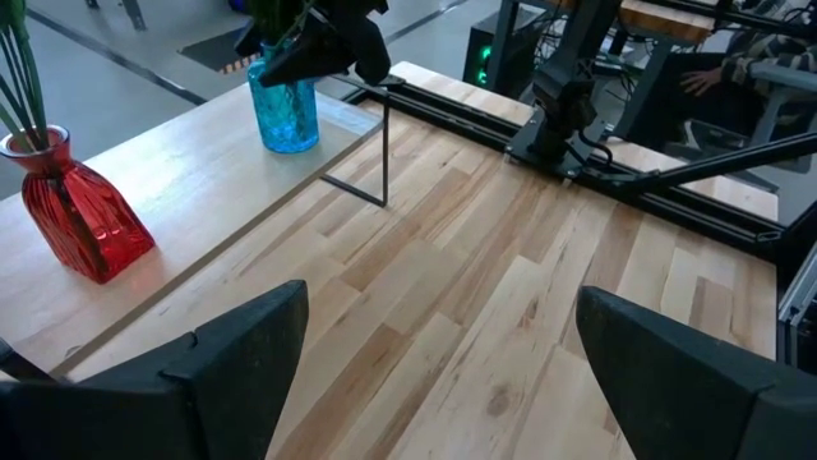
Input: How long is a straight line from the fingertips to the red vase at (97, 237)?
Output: 313 millimeters
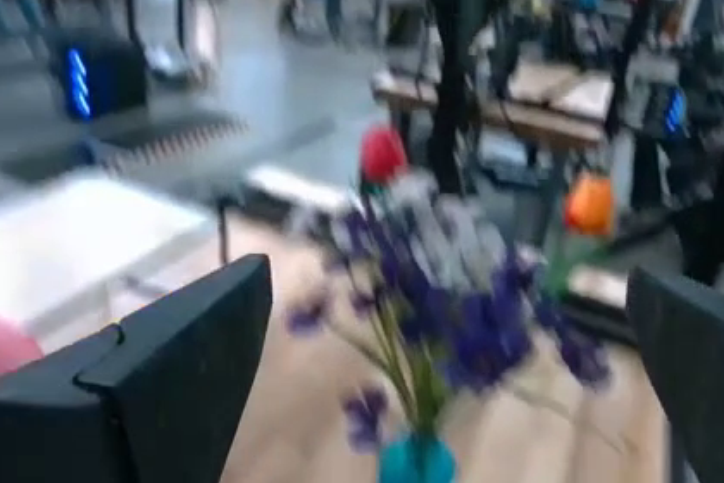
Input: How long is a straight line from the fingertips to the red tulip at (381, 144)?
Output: 361 millimeters
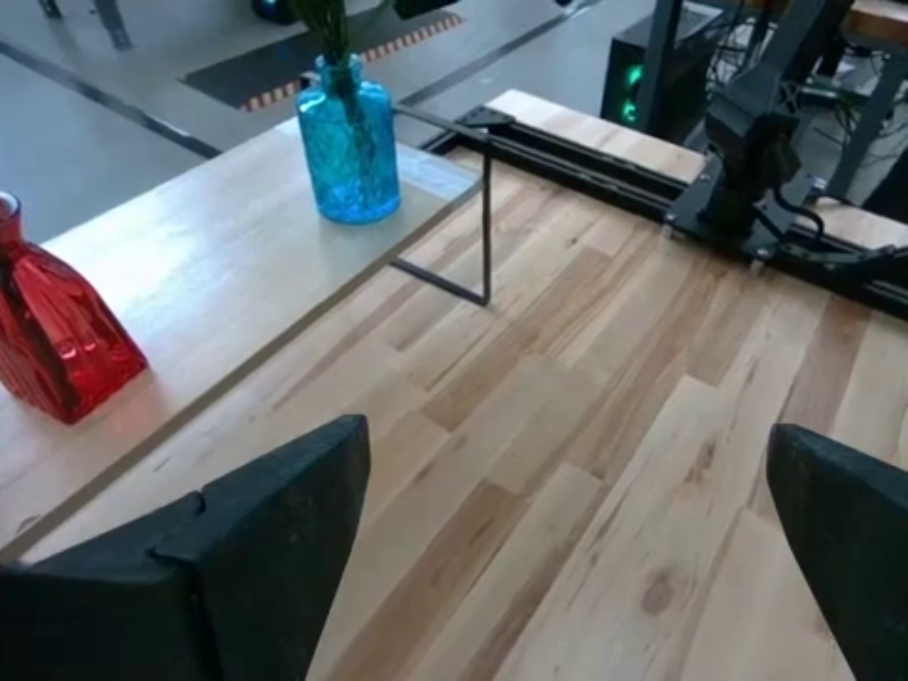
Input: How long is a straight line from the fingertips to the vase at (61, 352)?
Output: 313 millimeters
